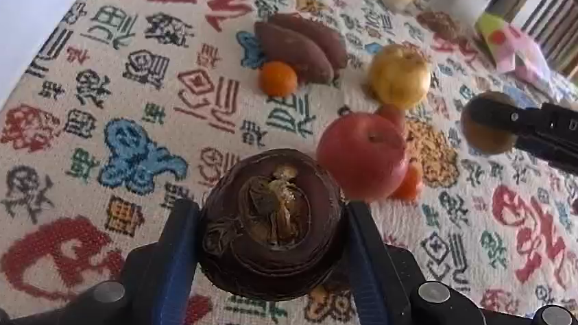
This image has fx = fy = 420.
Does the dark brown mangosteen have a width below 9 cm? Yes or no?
Yes
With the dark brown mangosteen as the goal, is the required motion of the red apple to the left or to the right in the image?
Left
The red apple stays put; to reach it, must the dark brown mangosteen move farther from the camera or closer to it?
Farther
